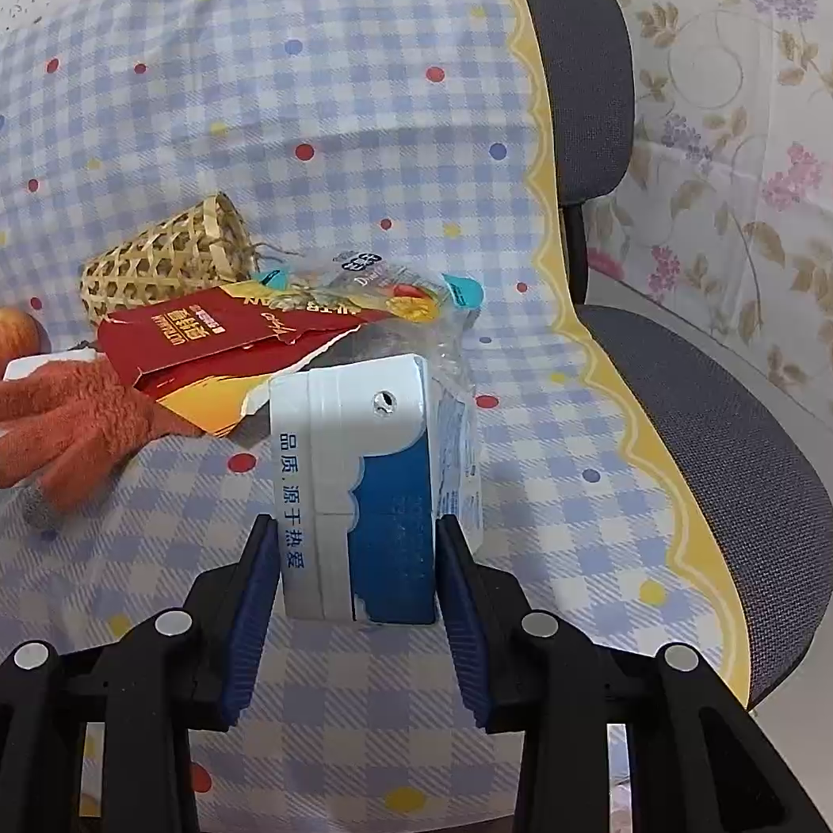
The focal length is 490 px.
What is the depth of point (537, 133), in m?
0.348
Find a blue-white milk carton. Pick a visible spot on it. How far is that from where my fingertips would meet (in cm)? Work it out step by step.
Where the fingertips would meet: at (358, 544), depth ≈ 12.9 cm
Blue-white milk carton: at (372, 445), depth ≈ 10.6 cm
Forward = object depth − fingertip depth = 10.6 − 12.9 = -2.3 cm
Right of the fingertips ≈ 0.3 cm
Down from the fingertips ≈ -2.9 cm
Straight-line distance = √(forward² + right² + down²) = √((-2.3)² + 0.3² + (-2.9)²) = 3.7 cm
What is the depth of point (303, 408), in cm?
11.0
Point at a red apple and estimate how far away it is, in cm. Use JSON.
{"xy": [2, 334], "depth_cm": 37.4}
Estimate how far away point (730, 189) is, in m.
0.340
